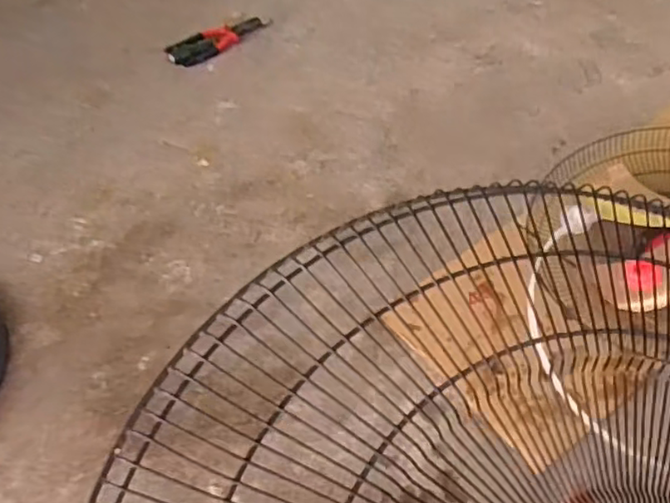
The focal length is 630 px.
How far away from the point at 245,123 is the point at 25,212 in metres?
0.43

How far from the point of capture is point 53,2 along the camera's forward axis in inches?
72.40

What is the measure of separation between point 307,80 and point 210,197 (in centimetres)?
38.7

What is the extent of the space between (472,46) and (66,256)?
0.94m

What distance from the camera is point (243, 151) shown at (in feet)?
4.34

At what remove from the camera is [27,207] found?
50.13 inches

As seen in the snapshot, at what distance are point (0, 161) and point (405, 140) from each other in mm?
776

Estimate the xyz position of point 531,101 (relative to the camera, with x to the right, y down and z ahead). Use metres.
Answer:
(0.404, -0.300, 1.271)

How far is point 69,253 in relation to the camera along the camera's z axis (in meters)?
1.20

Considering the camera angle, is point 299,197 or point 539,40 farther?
point 539,40

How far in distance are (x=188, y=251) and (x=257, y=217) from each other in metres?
0.13

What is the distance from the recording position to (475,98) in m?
1.30

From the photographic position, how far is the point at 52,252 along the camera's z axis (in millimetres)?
1202

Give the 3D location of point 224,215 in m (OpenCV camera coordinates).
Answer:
(-0.188, -0.057, 1.214)

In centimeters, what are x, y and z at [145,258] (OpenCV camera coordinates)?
(-31.7, 2.0, 117.8)

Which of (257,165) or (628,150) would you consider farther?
(257,165)

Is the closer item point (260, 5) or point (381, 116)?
point (381, 116)

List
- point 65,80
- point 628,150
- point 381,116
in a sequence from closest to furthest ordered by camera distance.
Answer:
point 628,150 → point 381,116 → point 65,80

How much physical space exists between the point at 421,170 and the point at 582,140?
0.32 m

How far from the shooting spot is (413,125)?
4.261 feet

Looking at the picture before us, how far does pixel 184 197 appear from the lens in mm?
1261

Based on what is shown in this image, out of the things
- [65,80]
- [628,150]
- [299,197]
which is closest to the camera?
[628,150]

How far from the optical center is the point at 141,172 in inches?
52.30
